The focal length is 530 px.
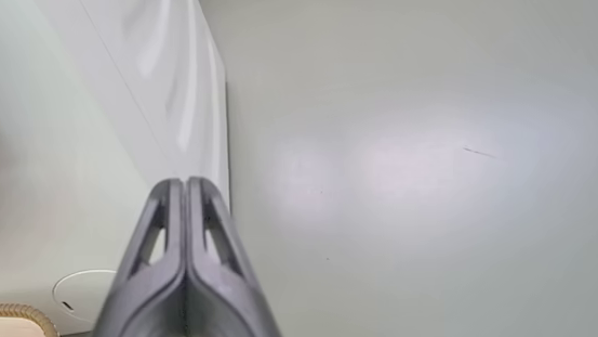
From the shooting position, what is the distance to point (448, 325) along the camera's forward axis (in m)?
0.509

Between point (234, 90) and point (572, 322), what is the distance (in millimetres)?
506

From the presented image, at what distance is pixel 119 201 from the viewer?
401 millimetres

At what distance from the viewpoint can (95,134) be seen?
13.77 inches

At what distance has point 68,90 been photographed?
1.047 feet

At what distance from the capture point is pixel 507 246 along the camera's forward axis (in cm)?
54.8

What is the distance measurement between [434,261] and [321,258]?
4.11 inches

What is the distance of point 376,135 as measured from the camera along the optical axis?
680mm

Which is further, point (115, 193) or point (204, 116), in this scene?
point (204, 116)

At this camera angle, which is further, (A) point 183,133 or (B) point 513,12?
(B) point 513,12

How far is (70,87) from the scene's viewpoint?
318mm

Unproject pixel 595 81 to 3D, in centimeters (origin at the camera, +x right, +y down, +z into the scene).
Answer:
(31.5, -9.8, 66.1)

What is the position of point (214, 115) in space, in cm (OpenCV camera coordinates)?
(-10.4, -6.5, 65.5)

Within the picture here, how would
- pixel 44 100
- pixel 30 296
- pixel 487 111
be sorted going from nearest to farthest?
1. pixel 44 100
2. pixel 30 296
3. pixel 487 111

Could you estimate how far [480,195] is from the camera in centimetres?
59.2

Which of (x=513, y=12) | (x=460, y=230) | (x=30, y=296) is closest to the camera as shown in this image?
(x=30, y=296)

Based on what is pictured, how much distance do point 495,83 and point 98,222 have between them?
50.0 cm

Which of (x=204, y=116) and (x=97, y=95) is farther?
(x=204, y=116)

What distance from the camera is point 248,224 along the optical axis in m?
0.629

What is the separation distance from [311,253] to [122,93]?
0.962 ft

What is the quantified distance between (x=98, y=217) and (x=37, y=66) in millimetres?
149

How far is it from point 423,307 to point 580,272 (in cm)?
12.8

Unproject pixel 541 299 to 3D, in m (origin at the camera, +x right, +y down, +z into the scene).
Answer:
(0.192, 0.104, 0.508)
